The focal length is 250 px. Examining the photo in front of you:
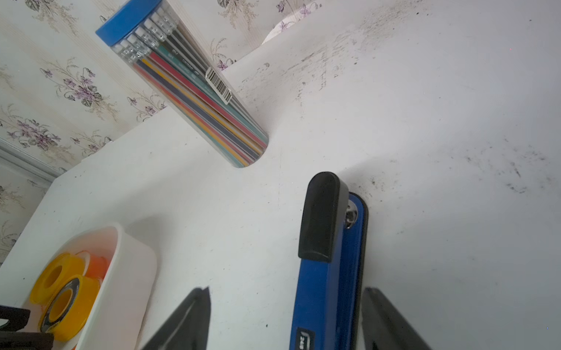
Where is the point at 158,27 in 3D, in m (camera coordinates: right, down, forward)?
(-0.110, -0.124, 0.216)

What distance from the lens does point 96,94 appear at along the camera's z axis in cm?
63.1

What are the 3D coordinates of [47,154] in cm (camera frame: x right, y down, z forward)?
(-70.7, -5.9, 74.7)

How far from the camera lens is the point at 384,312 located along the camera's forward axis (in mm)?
81

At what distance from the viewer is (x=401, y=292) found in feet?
0.605

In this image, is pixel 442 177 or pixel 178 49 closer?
pixel 442 177

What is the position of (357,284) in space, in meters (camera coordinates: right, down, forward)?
(0.060, 0.078, 0.197)

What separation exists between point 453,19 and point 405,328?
35.9cm

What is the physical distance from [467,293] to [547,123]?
141 millimetres

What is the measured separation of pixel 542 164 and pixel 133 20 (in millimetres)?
335

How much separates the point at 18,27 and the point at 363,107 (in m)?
0.723

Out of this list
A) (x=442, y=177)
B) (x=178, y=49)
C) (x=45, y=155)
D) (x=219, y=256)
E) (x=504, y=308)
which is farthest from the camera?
(x=45, y=155)

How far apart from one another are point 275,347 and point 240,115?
226mm

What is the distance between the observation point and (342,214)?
0.190m

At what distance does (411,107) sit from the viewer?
260 millimetres

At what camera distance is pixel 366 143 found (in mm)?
264

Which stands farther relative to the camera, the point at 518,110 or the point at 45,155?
the point at 45,155

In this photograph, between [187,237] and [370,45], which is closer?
[187,237]

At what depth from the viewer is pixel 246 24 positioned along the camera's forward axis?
552mm

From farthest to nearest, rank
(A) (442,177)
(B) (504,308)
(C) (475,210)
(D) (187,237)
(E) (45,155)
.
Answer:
(E) (45,155) > (D) (187,237) > (A) (442,177) > (C) (475,210) > (B) (504,308)

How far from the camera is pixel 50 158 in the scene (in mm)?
760

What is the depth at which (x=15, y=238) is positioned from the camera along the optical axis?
2.252 ft

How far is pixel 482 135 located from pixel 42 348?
1.386 feet
